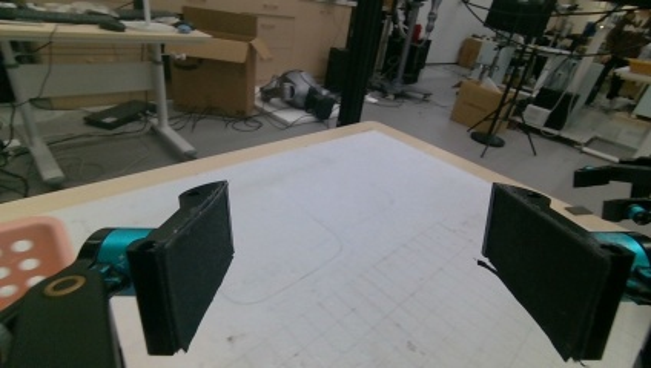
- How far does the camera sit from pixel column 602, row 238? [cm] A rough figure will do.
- About 7 centimeters.
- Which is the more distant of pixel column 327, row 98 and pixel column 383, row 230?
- Pixel column 327, row 98.
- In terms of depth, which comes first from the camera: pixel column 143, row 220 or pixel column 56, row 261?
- Pixel column 56, row 261.
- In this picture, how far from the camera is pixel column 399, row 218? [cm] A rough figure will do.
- About 44 centimeters.
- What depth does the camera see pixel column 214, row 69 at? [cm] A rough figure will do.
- About 219 centimeters.
